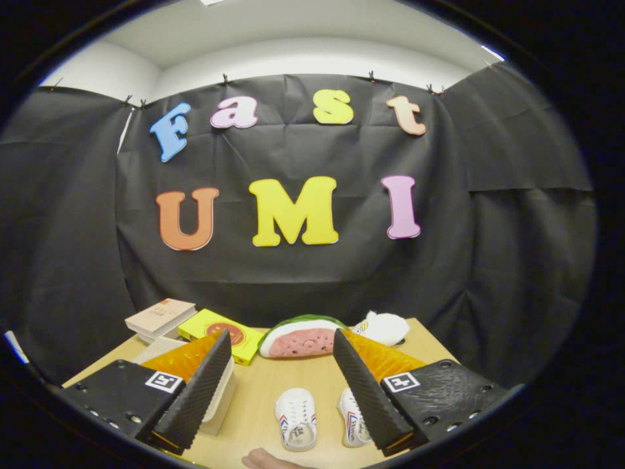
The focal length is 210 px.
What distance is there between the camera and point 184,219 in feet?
2.62

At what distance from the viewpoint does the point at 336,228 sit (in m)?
0.83

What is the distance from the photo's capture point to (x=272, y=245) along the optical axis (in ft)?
2.69

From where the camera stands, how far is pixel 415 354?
493 millimetres

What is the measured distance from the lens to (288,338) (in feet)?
1.75

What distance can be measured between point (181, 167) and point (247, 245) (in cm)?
53.3

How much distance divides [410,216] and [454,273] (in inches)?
16.48

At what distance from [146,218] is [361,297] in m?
1.09

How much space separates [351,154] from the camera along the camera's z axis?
825 millimetres

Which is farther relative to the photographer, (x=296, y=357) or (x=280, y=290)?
(x=280, y=290)

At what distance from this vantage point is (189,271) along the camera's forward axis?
31.35 inches

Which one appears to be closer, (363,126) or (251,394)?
(251,394)

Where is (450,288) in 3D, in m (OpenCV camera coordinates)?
(0.711, 0.303, 0.855)

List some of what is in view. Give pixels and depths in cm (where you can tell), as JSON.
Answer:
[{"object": "yellow book", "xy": [245, 345], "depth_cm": 52.9}, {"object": "watermelon-slice plush", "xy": [299, 337], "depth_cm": 53.7}, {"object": "pale storage box", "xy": [222, 397]}, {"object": "wooden table", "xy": [270, 384], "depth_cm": 39.7}, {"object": "white plush toy", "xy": [383, 327], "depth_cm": 55.1}]

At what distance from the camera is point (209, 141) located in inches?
31.14

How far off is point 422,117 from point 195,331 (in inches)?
57.34

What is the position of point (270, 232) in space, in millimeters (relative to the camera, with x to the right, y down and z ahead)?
(-165, -8, 818)
